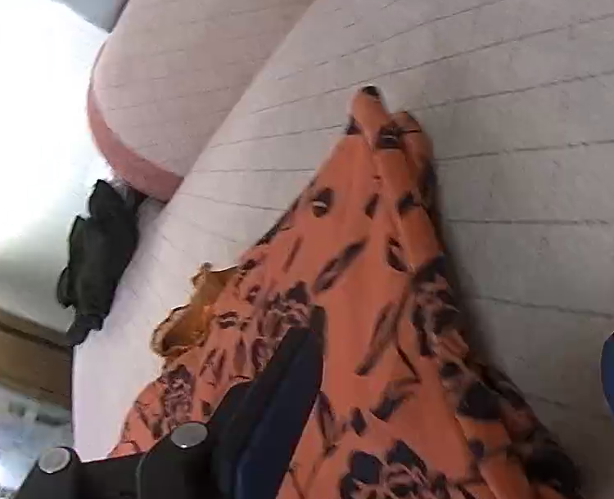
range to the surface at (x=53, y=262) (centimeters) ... 130.3
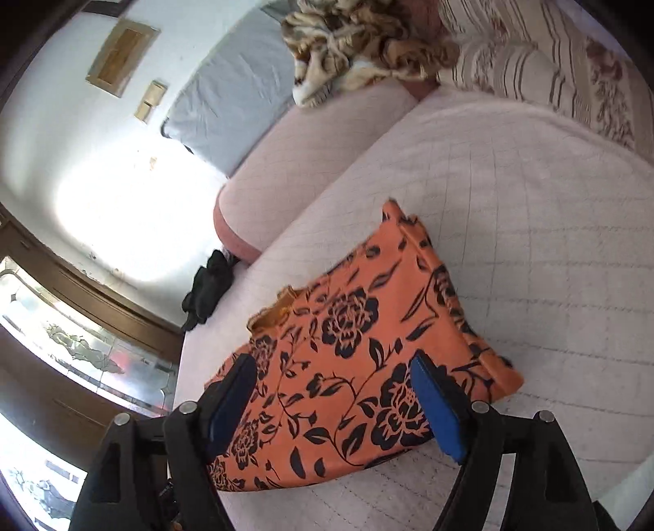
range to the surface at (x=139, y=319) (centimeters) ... 114.2
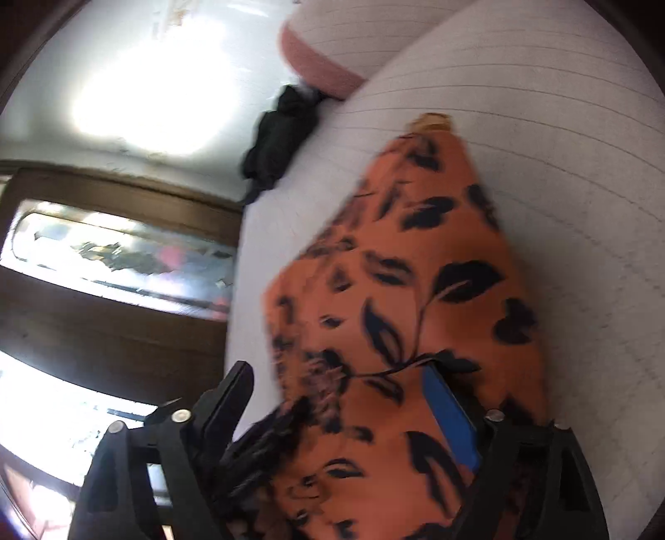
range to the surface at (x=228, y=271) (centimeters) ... 109.2
